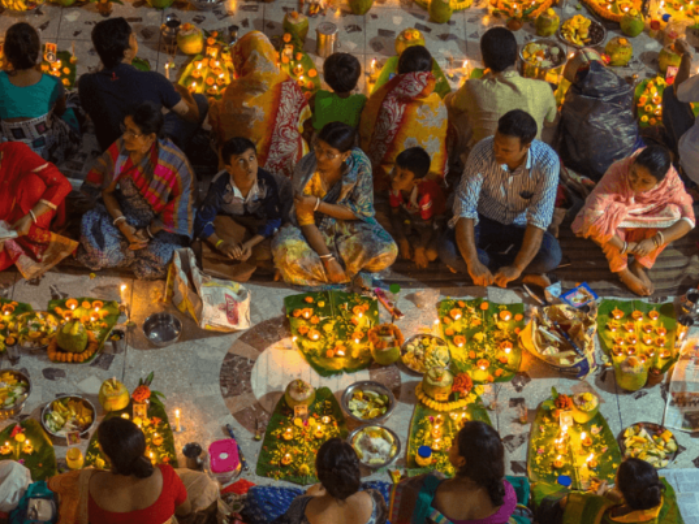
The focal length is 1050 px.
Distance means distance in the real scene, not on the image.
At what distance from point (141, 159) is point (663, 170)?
9.14ft

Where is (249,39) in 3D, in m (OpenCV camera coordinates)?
(-0.58, -1.28, 6.09)

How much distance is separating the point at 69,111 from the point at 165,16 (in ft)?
4.70

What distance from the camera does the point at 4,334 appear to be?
566 centimetres

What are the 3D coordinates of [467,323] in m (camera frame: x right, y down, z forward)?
(0.67, 0.35, 5.93)

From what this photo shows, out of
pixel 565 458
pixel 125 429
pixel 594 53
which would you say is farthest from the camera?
pixel 594 53

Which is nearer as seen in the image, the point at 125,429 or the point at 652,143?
the point at 125,429

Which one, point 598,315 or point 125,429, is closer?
point 125,429

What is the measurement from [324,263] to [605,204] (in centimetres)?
161

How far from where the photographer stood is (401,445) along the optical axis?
536cm

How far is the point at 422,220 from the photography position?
6.36 metres

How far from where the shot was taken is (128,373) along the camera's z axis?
5.57 meters

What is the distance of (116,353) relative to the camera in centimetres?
565

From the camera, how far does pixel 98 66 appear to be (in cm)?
709

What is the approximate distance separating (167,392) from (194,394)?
0.48 ft

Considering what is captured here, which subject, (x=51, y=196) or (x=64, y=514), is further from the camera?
(x=51, y=196)

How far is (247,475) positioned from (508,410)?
4.67 feet

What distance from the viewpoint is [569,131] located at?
6479mm

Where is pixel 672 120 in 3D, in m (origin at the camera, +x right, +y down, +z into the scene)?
(2.06, -0.90, 6.75)

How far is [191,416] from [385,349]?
1.08 metres

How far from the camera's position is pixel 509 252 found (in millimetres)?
6020

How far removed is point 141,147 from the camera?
5565 mm

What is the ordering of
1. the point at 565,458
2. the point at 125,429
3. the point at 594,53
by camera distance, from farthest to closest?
1. the point at 594,53
2. the point at 565,458
3. the point at 125,429
